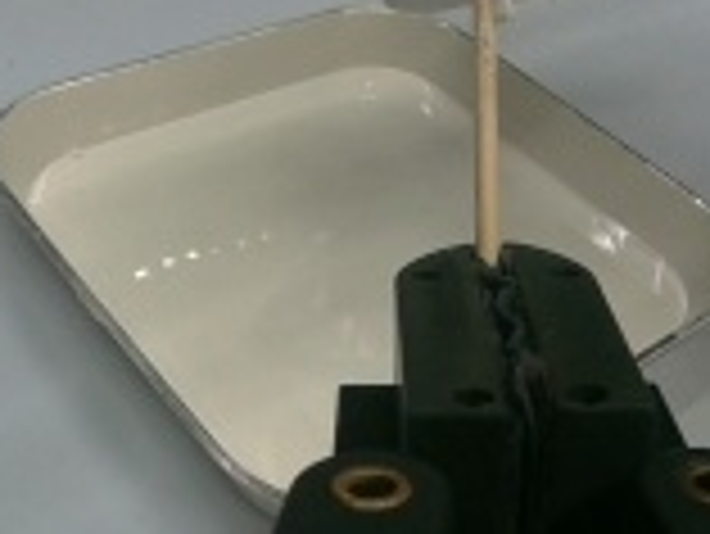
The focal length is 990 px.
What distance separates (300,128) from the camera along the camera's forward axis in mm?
288

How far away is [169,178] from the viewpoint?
10.44 inches

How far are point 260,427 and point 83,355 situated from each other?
44 millimetres

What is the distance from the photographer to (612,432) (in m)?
0.08

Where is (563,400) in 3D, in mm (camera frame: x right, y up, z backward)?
(17, -11, -78)

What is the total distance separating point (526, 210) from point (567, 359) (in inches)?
7.64

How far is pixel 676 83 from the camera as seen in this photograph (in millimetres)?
340

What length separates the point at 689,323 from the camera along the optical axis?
0.782ft

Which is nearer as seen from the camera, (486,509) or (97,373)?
(486,509)

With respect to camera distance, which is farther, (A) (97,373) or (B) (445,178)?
(B) (445,178)

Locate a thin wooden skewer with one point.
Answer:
(486, 128)

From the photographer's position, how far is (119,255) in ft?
0.79

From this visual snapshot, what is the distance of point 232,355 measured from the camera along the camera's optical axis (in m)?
0.22

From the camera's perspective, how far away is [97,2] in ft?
1.08

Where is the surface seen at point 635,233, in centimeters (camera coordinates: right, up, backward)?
(7.7, 0.9, -26.8)

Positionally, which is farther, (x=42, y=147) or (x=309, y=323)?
(x=42, y=147)

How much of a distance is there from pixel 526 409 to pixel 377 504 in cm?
1.8

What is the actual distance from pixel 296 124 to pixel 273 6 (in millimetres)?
73
